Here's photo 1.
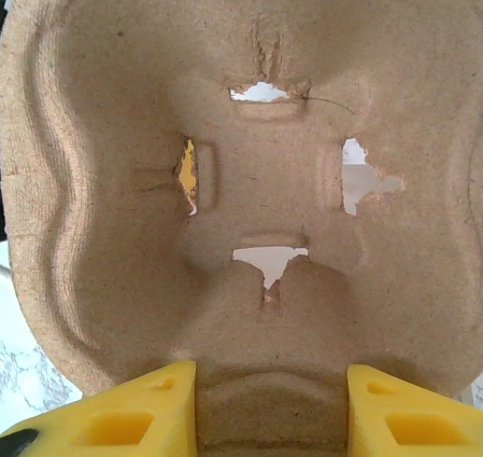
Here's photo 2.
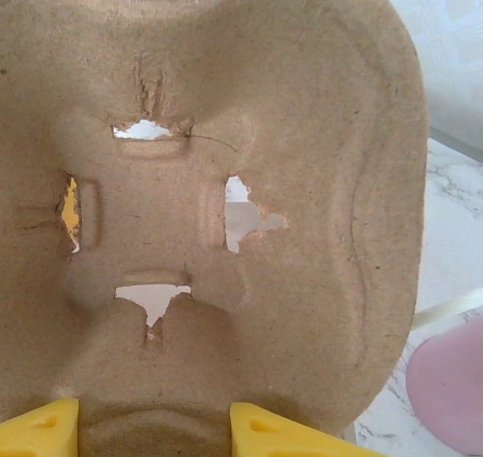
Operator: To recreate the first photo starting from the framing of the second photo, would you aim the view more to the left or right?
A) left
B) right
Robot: A)
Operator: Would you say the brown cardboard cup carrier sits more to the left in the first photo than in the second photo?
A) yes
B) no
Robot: B)
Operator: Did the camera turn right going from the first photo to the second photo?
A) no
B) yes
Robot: B)
